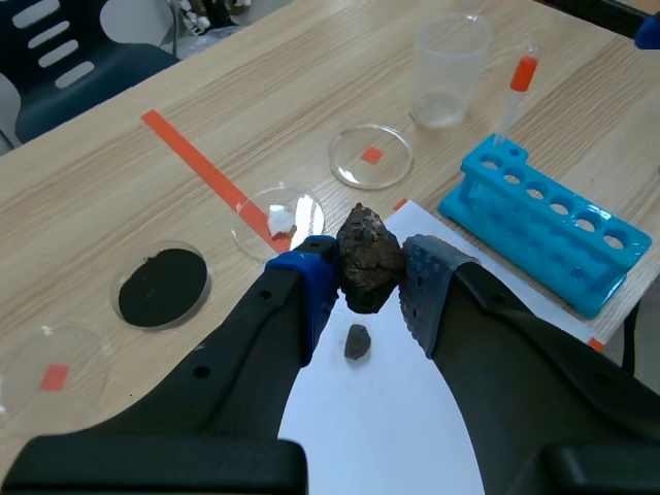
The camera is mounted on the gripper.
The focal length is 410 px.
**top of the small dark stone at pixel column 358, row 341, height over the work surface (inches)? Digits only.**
0.8

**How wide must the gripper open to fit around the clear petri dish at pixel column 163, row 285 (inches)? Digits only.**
3.4

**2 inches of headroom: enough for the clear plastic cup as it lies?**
no

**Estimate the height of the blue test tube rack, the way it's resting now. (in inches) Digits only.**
2.9

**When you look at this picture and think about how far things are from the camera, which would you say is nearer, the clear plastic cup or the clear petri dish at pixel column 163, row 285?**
clear petri dish

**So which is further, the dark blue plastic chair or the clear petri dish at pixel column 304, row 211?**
dark blue plastic chair

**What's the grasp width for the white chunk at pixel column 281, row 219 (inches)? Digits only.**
1.0

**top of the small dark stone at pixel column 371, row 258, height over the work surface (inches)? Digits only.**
8.1

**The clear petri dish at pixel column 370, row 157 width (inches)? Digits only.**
3.6

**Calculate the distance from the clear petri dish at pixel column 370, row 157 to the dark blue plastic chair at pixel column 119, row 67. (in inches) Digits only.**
35.1

